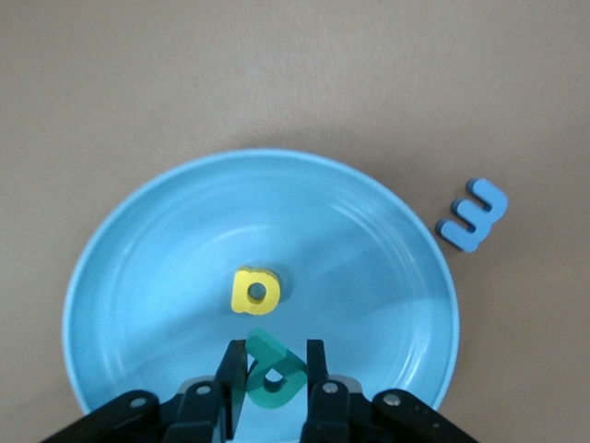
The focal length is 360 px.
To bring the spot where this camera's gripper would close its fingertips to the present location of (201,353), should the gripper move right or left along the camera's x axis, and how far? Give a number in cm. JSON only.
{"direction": "left", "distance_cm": 4.4}

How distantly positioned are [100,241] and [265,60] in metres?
0.118

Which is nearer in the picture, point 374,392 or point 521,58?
point 521,58

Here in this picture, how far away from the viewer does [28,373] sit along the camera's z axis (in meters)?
0.203

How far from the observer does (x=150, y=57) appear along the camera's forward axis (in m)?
0.174

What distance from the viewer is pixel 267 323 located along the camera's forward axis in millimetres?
199

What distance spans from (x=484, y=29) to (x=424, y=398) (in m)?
0.196

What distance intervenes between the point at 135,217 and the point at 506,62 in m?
0.203

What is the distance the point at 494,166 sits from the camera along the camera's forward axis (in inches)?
7.59

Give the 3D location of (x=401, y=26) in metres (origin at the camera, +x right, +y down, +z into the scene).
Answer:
(0.052, -0.099, 0.177)

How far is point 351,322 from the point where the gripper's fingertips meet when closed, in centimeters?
5.4

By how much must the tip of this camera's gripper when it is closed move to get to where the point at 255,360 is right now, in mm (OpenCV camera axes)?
(-7, -6, -14)

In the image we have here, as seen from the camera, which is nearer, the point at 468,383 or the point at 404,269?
the point at 404,269

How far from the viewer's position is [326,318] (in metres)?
0.199

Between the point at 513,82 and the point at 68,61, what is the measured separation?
0.735 ft

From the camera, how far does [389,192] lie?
0.545 ft

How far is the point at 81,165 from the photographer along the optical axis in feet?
0.597

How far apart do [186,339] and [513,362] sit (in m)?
0.196

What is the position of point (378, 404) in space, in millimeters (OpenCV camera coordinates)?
(24, 54, 107)

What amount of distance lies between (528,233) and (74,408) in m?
0.282

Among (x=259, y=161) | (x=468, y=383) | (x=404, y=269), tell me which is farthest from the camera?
(x=468, y=383)

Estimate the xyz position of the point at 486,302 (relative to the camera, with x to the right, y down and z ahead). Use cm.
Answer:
(11.1, 4.5, 20.8)

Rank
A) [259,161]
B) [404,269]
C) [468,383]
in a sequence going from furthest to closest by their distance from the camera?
[468,383]
[404,269]
[259,161]

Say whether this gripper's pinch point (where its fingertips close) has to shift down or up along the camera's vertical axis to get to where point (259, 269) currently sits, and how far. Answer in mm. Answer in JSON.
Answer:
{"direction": "up", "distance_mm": 39}

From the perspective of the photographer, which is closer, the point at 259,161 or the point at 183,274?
the point at 259,161

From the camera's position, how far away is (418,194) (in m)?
0.194

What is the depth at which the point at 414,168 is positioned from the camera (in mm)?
191
